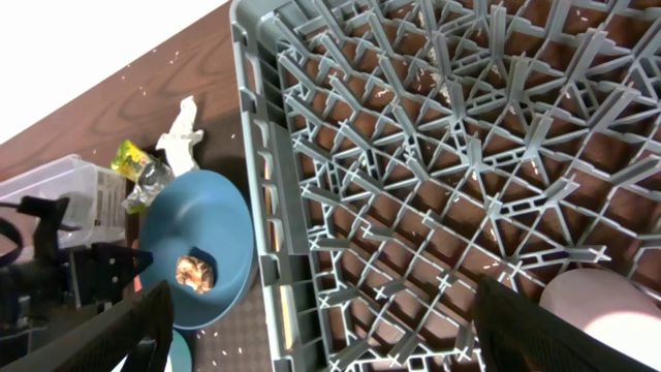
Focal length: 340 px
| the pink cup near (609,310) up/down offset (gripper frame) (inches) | 3.4 down |
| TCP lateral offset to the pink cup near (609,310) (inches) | 6.9 right |
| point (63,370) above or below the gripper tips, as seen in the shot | below |
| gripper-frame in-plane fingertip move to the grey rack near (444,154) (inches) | 4.9 right, 1.9 down |
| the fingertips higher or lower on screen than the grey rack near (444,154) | lower |
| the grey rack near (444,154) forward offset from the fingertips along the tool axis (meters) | 0.270 |
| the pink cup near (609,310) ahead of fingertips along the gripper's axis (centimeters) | 8.6 |
